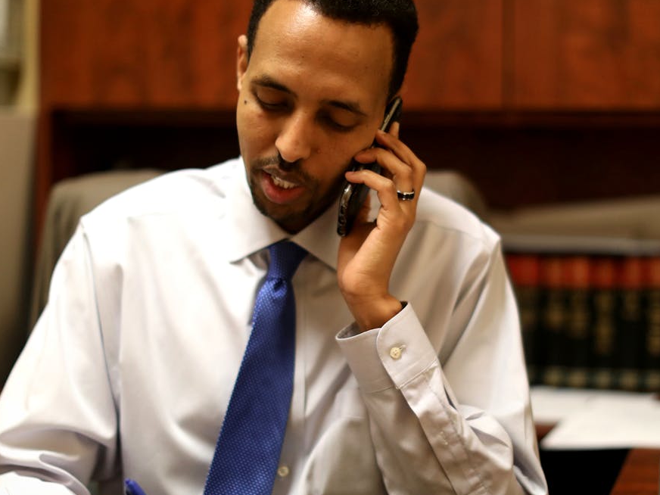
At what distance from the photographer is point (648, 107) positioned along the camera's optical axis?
7.02ft

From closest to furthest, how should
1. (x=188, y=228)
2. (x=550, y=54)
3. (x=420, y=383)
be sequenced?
(x=420, y=383)
(x=188, y=228)
(x=550, y=54)

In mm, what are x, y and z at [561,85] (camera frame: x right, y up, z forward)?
(476, 333, 2179)

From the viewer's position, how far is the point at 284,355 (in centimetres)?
139

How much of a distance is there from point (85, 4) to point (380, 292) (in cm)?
139

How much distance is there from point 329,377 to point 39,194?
1.22 meters

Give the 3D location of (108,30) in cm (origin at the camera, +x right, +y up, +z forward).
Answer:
(-49, 48, 242)

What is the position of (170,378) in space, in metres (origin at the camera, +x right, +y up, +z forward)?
(-0.21, -0.17, 1.43)

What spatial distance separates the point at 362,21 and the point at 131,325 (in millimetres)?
505

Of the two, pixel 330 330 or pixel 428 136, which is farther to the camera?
pixel 428 136

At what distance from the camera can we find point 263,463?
4.42ft

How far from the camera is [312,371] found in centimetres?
143

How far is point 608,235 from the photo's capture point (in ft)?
7.67

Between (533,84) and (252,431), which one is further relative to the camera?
(533,84)

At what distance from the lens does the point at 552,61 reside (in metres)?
2.18

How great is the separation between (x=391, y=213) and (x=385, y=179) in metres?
0.05

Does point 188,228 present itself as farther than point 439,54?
No

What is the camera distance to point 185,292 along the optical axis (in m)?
1.47

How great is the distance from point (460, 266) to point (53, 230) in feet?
2.65

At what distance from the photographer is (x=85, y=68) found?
243 cm

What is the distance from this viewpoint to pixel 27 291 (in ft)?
7.72

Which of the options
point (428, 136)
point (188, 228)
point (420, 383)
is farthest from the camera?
point (428, 136)

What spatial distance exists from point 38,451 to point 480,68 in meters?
1.28
